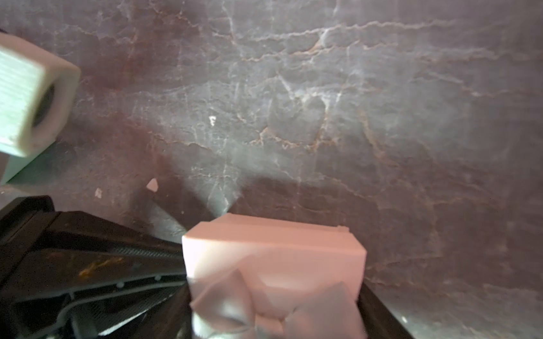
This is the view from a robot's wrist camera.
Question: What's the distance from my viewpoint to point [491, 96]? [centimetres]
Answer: 10.0

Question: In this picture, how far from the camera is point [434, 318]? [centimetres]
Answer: 10.8

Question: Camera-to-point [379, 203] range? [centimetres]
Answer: 11.3

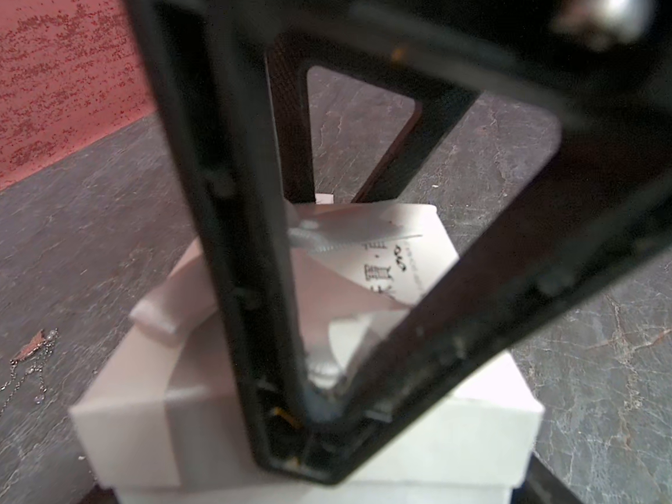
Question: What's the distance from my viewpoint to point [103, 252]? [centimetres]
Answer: 35.1

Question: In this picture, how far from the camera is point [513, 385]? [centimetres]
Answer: 6.5

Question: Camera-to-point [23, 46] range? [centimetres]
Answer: 43.4

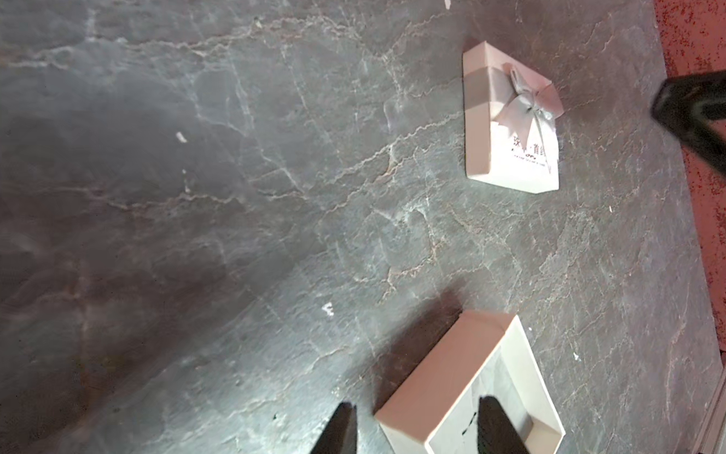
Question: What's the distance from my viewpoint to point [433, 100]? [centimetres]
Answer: 20.2

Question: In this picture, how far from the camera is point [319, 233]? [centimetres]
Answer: 15.9

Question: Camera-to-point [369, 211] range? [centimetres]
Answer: 17.3

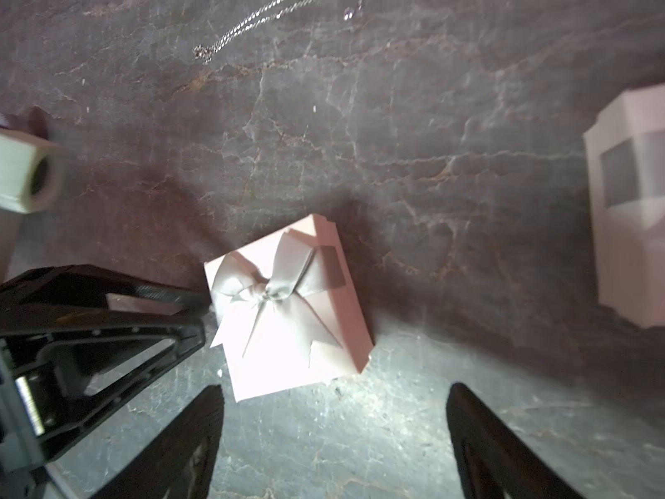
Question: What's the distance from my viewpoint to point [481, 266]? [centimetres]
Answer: 14.2

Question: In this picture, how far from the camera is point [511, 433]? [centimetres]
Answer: 7.7

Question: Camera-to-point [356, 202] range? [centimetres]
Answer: 16.6

